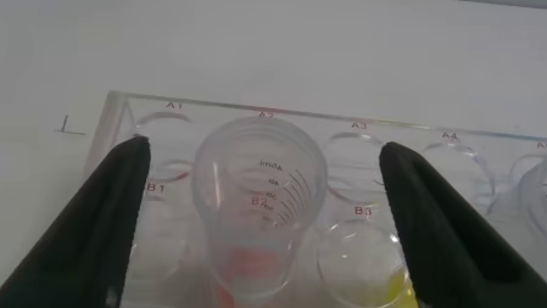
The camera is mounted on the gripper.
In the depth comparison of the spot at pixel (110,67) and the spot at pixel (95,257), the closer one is the spot at pixel (95,257).
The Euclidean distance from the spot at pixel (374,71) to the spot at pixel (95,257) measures 238 millimeters.
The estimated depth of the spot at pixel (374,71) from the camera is 276 millimeters.
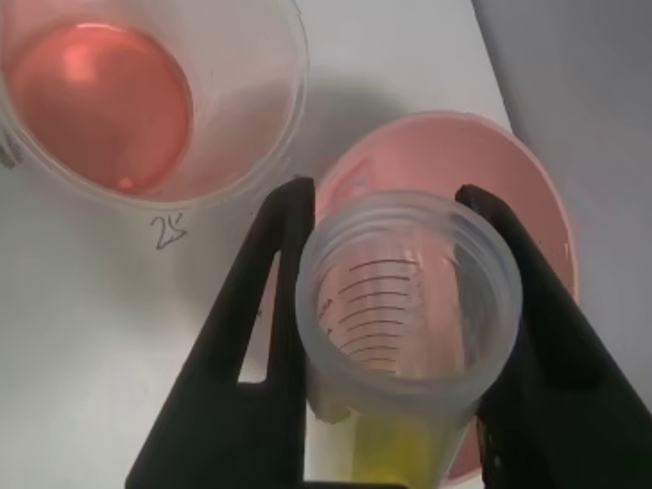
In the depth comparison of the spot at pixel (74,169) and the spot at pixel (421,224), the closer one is the spot at pixel (421,224).
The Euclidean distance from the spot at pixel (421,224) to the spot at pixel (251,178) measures 171 millimeters.
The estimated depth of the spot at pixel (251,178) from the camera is 266 millimeters.
